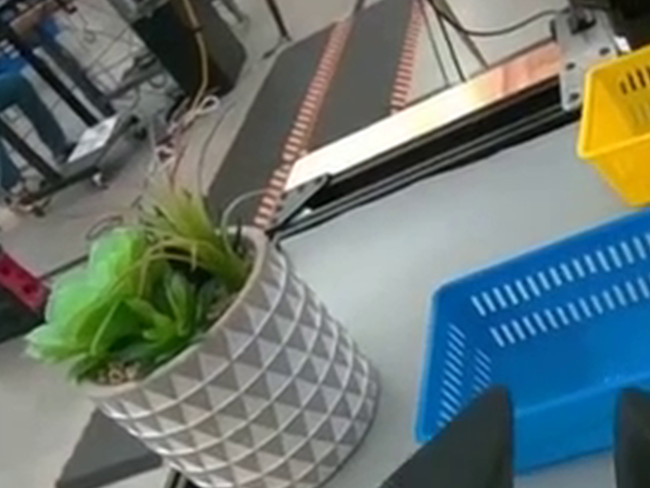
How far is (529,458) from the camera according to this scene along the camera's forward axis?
1.191 ft

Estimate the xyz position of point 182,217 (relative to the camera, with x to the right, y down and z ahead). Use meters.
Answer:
(-0.073, -0.013, 0.442)

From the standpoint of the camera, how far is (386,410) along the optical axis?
1.570 ft

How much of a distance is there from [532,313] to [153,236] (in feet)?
0.697

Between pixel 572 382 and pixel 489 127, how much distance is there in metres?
0.315

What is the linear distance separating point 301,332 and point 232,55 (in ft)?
13.361

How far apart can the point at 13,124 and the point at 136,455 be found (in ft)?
8.295

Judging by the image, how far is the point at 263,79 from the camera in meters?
4.018

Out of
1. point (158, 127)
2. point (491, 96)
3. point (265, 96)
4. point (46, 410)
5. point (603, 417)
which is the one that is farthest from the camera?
point (158, 127)

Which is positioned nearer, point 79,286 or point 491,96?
point 79,286

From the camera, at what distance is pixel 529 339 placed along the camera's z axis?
43.9 cm

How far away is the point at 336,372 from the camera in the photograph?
1.520 feet

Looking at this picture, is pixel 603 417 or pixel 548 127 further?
pixel 548 127

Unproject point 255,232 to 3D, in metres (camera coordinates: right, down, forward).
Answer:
(-0.037, -0.006, 0.471)

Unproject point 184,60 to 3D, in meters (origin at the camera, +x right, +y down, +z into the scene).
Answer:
(-0.686, -0.936, 4.254)

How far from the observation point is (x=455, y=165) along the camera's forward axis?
643mm

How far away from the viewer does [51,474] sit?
101.06 inches

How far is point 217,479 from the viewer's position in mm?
460

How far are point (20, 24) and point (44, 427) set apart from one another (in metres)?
2.067

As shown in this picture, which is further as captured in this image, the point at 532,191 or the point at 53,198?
the point at 53,198

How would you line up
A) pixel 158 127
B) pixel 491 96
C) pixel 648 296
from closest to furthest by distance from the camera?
pixel 648 296 < pixel 491 96 < pixel 158 127

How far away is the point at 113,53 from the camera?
184.25 inches

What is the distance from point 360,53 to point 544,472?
10.849ft
